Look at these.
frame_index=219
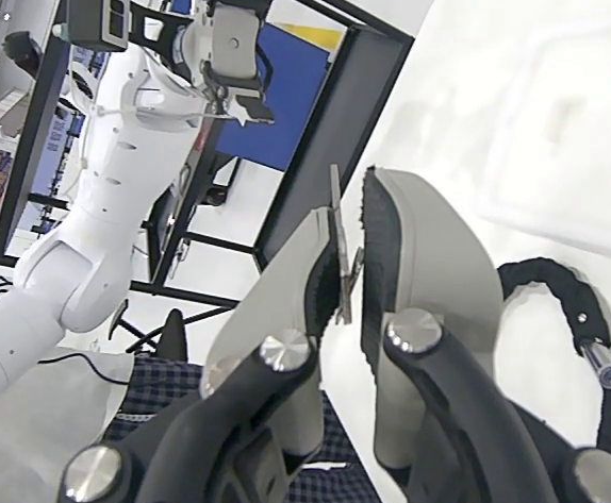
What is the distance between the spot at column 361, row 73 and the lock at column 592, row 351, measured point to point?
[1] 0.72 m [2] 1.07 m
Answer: 2
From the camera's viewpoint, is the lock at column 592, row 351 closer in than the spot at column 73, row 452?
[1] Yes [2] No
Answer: 1
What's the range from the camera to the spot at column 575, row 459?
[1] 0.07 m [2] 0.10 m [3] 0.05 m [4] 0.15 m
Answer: 1
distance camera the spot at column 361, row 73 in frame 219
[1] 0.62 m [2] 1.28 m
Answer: 2
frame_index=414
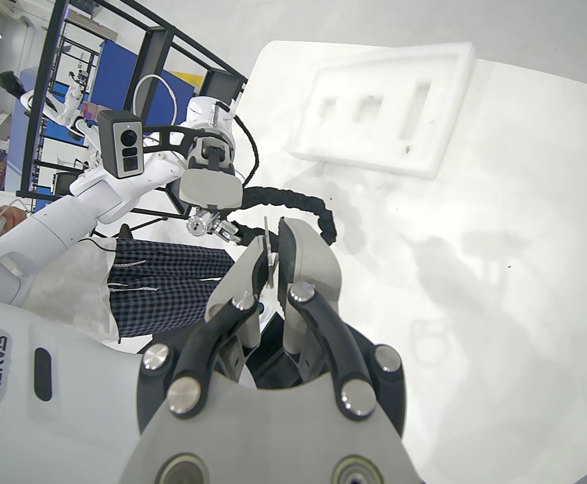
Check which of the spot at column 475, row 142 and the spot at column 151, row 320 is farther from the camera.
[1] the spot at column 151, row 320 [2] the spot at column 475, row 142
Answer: 1
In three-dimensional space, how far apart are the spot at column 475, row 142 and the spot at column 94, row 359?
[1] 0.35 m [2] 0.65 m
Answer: 2
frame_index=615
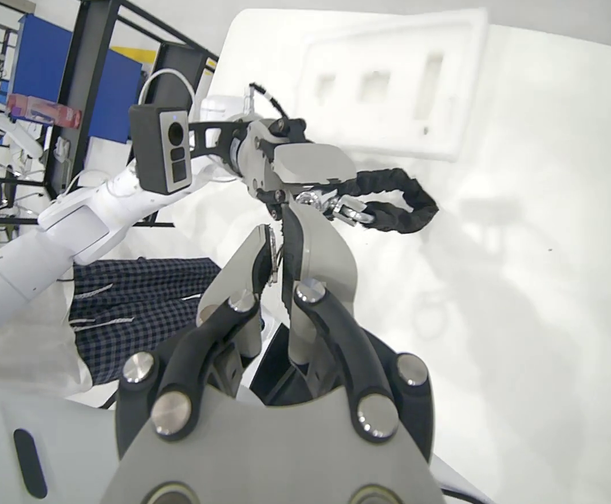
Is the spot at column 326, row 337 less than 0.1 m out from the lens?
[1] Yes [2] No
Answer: 1
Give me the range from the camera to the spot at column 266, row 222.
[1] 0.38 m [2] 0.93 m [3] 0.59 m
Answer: 3
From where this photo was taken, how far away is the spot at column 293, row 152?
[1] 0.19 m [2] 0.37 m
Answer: 1
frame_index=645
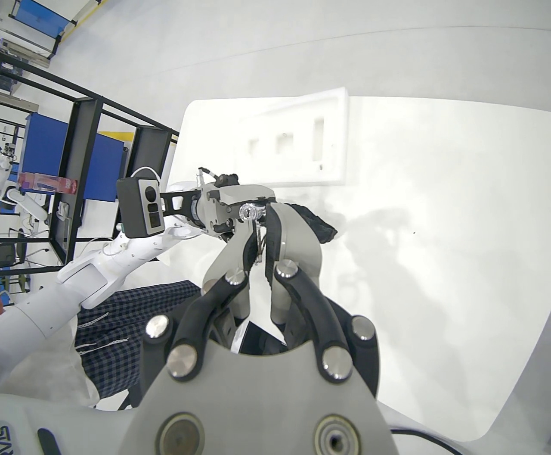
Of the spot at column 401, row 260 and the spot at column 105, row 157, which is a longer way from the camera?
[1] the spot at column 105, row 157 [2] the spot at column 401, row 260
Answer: 1
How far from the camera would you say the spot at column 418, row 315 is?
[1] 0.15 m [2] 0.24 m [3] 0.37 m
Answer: 3
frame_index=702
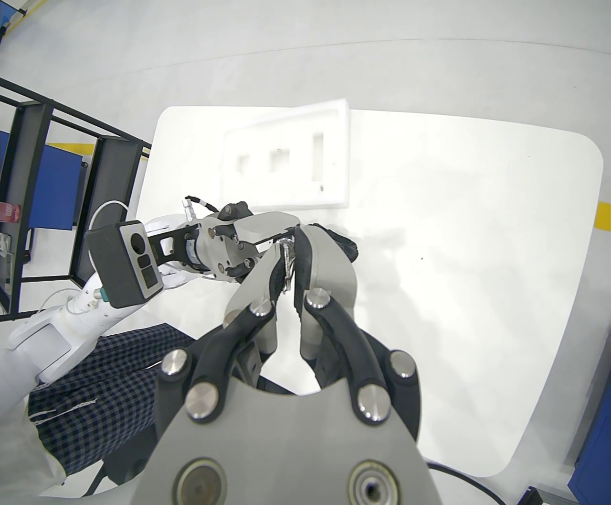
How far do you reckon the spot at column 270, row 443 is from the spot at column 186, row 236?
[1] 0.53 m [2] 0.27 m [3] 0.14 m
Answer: 2
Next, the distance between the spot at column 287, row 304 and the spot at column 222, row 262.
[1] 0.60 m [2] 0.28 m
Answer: 2
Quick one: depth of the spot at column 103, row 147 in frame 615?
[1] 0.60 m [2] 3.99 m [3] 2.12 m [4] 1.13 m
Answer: 3
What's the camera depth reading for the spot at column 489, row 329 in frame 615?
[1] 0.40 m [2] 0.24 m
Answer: 1
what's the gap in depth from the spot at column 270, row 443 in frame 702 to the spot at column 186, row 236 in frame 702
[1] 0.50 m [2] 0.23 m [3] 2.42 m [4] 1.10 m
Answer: 2
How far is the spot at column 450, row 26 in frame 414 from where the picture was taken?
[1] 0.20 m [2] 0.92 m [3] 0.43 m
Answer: 2
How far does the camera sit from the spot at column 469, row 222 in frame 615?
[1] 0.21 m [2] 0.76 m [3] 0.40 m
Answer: 3
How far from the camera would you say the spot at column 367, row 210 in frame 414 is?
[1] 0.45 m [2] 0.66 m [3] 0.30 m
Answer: 1
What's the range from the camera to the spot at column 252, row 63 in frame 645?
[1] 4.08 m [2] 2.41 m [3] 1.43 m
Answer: 3
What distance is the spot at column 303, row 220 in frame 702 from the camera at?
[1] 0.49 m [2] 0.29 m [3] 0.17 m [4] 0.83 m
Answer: 1
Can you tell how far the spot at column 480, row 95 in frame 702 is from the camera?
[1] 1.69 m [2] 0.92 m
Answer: 2
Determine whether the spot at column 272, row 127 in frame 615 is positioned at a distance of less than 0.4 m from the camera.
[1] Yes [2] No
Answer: 1
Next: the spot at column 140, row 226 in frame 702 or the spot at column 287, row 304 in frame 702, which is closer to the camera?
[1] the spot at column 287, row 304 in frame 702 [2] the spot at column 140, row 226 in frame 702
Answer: 2
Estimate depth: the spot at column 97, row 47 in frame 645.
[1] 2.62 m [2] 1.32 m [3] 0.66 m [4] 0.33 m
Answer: 1
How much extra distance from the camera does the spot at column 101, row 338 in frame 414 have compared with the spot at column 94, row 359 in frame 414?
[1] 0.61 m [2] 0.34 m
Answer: 2
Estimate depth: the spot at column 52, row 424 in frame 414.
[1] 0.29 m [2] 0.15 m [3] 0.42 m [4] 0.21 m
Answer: 4
